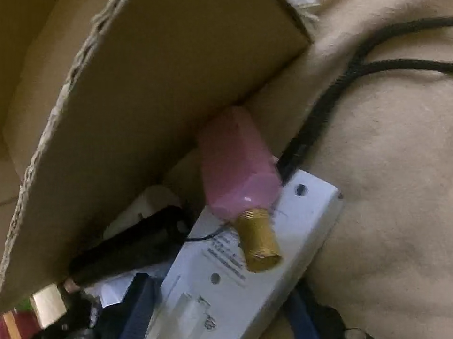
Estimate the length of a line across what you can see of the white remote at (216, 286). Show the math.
Physical span ≈ 4.7 cm
Opposite edges: (174, 260), (271, 321)
Span in pixels = sqrt((271 - 174)^2 + (321 - 260)^2) = 115 px
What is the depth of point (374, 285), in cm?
9.4
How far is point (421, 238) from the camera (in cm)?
8.3
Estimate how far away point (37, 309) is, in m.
0.344
